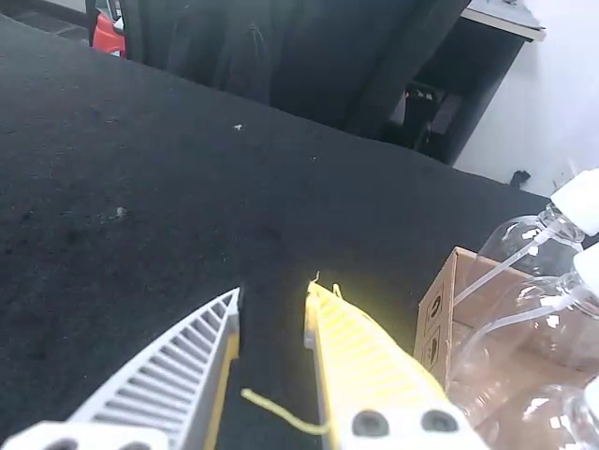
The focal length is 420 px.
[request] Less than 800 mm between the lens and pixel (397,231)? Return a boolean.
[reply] True
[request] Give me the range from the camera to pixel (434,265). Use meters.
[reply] 0.311 m
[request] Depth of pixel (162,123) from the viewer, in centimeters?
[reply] 35.8 cm
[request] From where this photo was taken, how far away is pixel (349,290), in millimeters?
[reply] 272 mm
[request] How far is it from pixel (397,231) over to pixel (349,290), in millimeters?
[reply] 77 mm
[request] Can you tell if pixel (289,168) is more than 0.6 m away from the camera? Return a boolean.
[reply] False
